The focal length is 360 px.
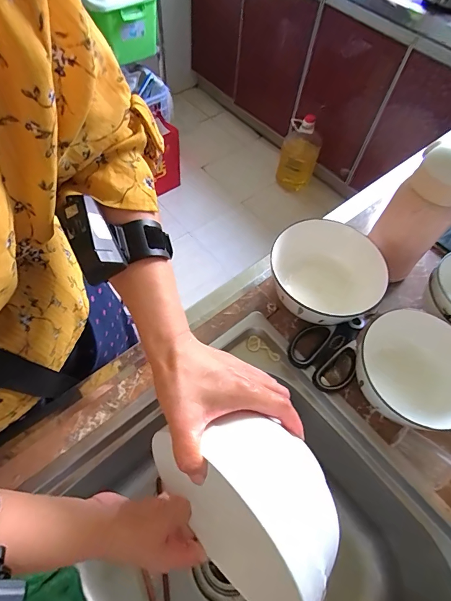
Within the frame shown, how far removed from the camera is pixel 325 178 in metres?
1.723

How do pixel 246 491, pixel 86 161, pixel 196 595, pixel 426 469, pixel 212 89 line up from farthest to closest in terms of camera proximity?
pixel 212 89
pixel 196 595
pixel 426 469
pixel 86 161
pixel 246 491

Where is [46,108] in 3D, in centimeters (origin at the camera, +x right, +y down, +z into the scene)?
(-10.7, -11.4, 20.6)

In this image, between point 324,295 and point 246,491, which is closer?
point 246,491

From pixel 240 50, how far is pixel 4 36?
6.046 feet

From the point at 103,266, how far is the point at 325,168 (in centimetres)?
166.0

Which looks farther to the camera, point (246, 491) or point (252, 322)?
point (252, 322)

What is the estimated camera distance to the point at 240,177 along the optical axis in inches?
71.67

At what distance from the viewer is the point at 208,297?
0.521 m

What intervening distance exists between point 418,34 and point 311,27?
16.21 inches

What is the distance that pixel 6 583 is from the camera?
237mm

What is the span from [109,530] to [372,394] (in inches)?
11.48

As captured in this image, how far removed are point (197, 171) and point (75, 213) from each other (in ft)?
5.743

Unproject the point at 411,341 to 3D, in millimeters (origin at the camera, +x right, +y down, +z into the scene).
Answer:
(230, 50, 447)

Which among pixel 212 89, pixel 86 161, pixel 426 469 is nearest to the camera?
pixel 86 161

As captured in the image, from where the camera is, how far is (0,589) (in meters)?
0.233

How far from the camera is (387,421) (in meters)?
0.441

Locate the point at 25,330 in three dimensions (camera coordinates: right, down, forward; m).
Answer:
(-0.185, 0.027, 0.328)

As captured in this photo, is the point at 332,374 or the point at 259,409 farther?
the point at 332,374

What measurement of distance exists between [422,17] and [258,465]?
1392 mm

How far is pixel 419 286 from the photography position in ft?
1.821

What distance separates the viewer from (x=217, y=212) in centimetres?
179.2

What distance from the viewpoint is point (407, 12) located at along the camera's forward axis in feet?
3.635
